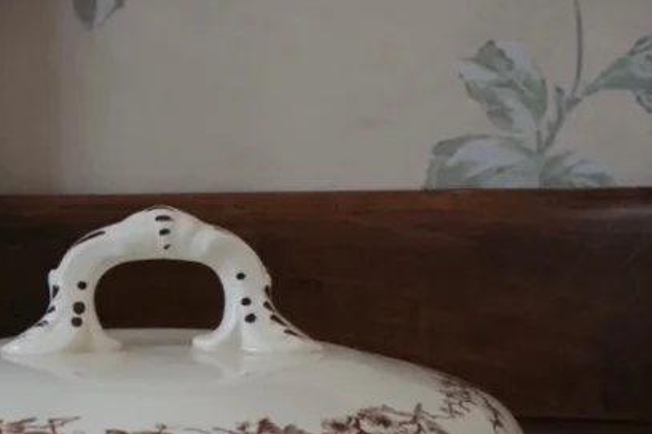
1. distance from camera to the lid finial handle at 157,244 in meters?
0.784
